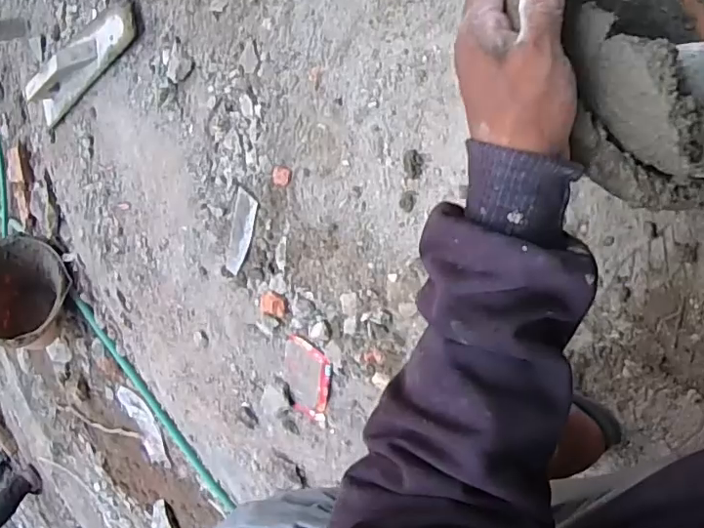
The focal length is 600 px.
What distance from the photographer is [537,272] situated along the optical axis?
27.1 cm

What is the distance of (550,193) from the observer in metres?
0.278

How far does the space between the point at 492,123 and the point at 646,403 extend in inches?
16.81

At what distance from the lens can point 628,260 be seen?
520mm

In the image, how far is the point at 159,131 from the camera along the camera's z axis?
85.9 cm

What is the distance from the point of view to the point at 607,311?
0.549 meters

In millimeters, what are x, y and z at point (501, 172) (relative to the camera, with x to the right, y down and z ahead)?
(69, -43, 273)

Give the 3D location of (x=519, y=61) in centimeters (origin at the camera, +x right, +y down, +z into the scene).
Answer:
(7.5, -9.4, 26.1)

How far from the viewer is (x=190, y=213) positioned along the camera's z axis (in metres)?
0.865

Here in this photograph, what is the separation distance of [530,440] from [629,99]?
0.189m

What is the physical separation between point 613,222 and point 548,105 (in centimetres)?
30.4

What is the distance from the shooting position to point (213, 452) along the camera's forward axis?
1.067 metres

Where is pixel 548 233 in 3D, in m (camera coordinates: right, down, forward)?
(0.098, -0.015, 0.289)

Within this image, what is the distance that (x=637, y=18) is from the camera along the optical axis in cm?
41.6

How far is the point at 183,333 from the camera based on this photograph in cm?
97.6
